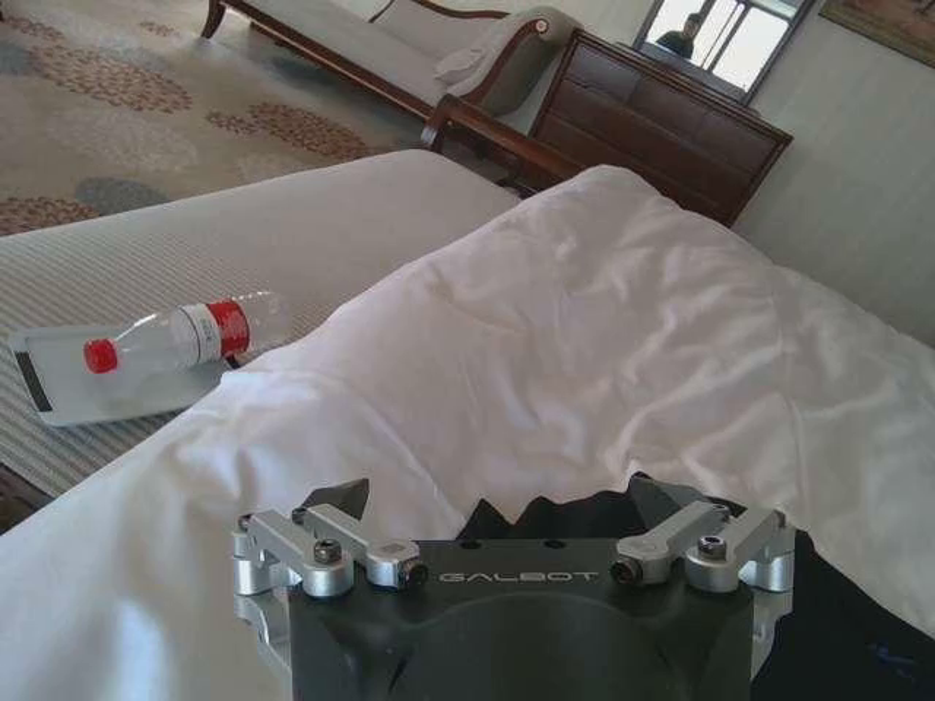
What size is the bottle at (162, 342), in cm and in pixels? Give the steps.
Real size ≈ 21.5 cm
Opposite edges: (85, 361), (287, 312)
Apparent size = √((287 - 85)² + (361 - 312)²) = 208 px
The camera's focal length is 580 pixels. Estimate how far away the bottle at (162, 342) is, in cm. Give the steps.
Distance from the camera = focal length × real size / apparent size = 580 × 21.5 / 208 = 60.0 cm
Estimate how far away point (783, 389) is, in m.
0.768
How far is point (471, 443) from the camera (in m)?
0.432
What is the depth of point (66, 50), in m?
2.315
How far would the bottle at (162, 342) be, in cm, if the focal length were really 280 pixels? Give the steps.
Distance from the camera = focal length × real size / apparent size = 280 × 21.5 / 208 = 28.9 cm
